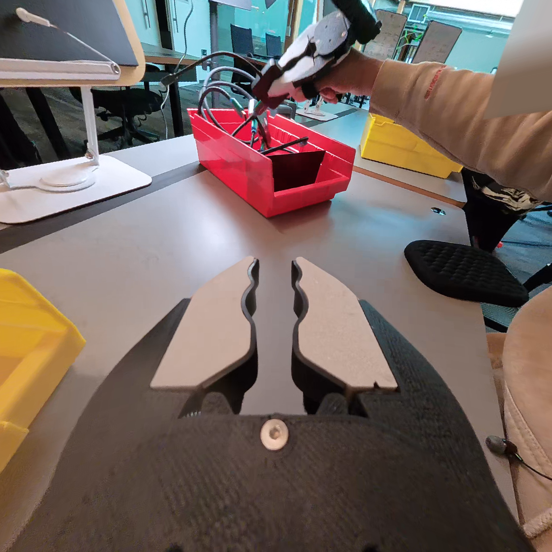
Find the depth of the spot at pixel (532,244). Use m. Roughly 2.140 meters from the viewpoint.
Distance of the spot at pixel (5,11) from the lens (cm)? 25.5 centimeters.
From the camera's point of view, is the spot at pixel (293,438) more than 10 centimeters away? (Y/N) N
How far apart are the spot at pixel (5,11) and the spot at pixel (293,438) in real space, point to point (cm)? Somewhere around 48.9 centimeters.
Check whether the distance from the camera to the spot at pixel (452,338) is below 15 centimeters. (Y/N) N
